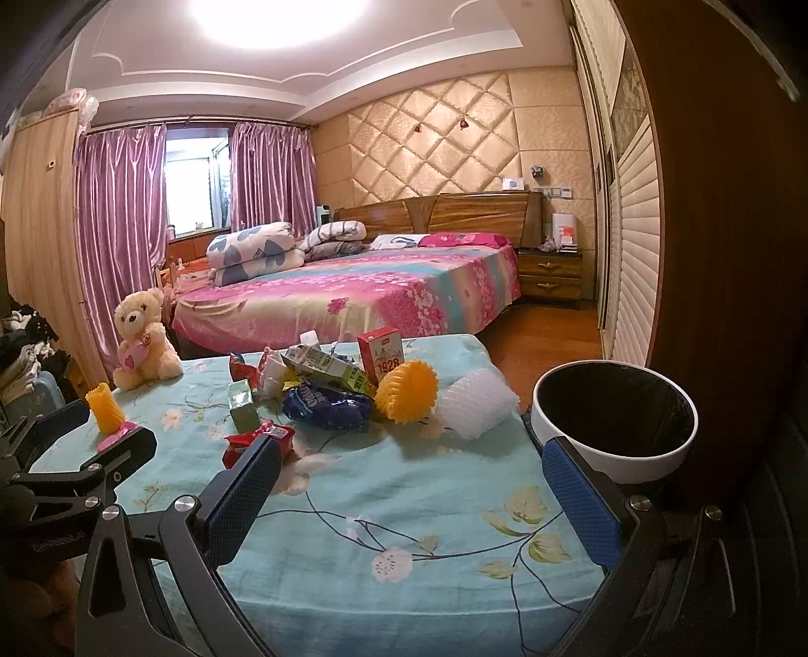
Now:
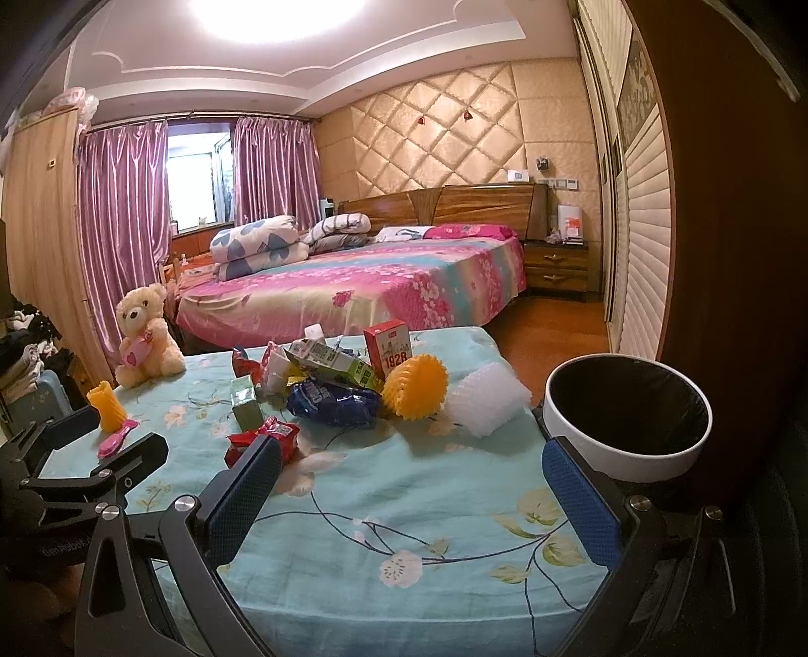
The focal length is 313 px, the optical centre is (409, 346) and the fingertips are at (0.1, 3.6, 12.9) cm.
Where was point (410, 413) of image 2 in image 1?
[401, 417]
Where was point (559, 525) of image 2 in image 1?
[545, 523]
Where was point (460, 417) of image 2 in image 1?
[450, 421]
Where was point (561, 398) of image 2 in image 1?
[548, 403]
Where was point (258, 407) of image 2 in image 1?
[255, 410]
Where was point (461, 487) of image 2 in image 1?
[450, 487]
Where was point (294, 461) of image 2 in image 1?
[289, 462]
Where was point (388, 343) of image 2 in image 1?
[381, 349]
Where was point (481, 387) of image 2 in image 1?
[470, 392]
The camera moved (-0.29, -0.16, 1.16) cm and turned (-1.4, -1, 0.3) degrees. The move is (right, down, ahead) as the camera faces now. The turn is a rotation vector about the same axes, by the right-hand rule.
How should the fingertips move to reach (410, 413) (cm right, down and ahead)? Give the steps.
Match in image 1: (401, 417)
Lens distortion: small
With the camera's turn undone = (401, 417) rotated by (1.4, 1, -0.3) degrees = (407, 409)
Parallax in y = 409 - 413 = -4 px, too small to triangulate
Depth: about 28.2 cm
Right of the camera = (x - centre x) * depth / focal length = (410 - 409) * 28.2 / 313 = 0.1 cm
Down from the camera = (y - centre y) * depth / focal length = (413 - 346) * 28.2 / 313 = 6.0 cm
From the fingertips = (right, down, depth) - fingertips = (0.1, 6.0, 28.2) - (0.1, 3.6, 12.9) = (0.0, 2.4, 15.3) cm
If I closed now, would that point be between the fingertips? no
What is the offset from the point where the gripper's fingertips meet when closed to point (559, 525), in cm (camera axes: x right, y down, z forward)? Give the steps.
Match in image 1: (545, 523)
Lens distortion: too large to triangulate
Depth: about 17.6 cm
Right of the camera: about 10.6 cm
Down from the camera: about 12.6 cm
From the fingertips = (right, down, depth) - fingertips = (10.6, 12.6, 17.6) - (0.1, 3.6, 12.9) = (10.5, 9.0, 4.7) cm
If I closed now, would that point be between the fingertips? no
